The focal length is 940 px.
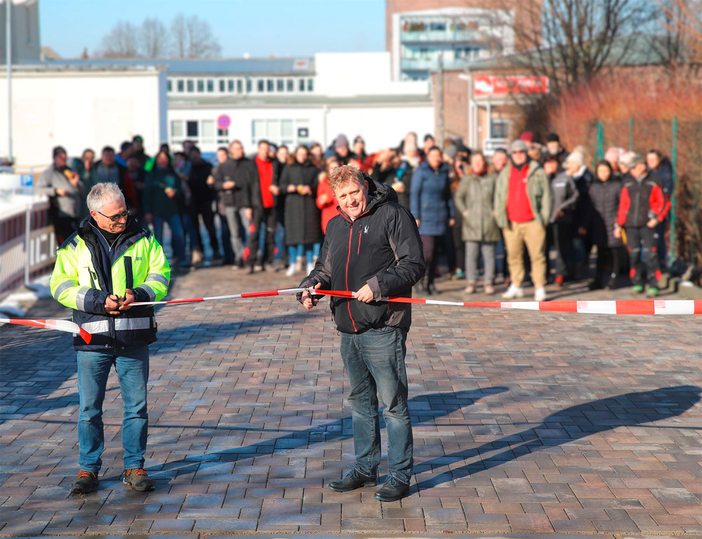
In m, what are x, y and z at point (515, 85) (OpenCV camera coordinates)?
(7.15, -8.00, 40.75)

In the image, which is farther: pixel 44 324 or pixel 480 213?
pixel 480 213

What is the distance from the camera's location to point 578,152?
13.8m

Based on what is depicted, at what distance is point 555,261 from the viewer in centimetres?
1333

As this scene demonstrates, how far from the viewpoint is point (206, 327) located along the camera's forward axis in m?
9.98

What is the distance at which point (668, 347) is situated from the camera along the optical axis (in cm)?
896

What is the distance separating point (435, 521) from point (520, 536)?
43 cm

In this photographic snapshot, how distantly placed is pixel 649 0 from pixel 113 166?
82.2 feet

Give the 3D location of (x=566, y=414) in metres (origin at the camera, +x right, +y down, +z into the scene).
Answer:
(1.52, 1.02, 6.62)

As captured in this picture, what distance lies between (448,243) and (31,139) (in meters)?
35.6

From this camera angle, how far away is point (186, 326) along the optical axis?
10023 millimetres

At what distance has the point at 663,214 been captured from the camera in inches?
474

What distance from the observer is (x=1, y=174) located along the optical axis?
18422 millimetres

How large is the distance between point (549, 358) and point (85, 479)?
469 centimetres

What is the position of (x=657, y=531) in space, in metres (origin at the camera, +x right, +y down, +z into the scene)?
(1.48, 1.26, 4.53)

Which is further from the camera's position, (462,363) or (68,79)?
(68,79)

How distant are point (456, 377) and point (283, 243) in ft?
25.3

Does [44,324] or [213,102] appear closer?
[44,324]

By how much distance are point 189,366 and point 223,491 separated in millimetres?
3062

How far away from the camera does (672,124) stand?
14.5m

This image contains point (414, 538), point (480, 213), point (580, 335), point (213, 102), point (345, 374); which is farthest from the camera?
point (213, 102)

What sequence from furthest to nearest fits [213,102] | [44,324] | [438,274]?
[213,102]
[438,274]
[44,324]

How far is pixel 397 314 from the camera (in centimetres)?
496
